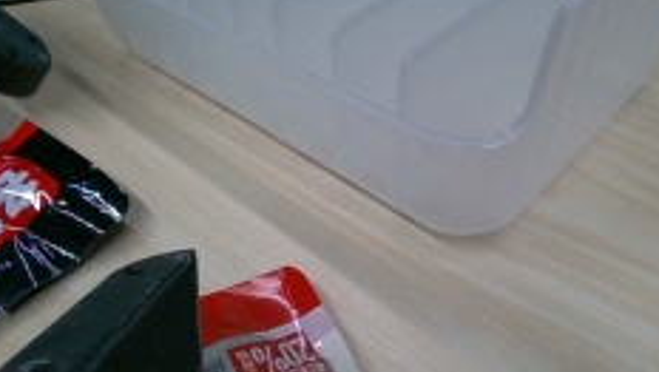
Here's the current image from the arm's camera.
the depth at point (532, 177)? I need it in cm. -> 19.0 cm
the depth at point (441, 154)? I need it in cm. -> 17.3 cm
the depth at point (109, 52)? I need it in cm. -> 30.9 cm
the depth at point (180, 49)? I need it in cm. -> 25.2 cm
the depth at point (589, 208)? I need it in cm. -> 20.7 cm
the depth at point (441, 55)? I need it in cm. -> 17.6 cm
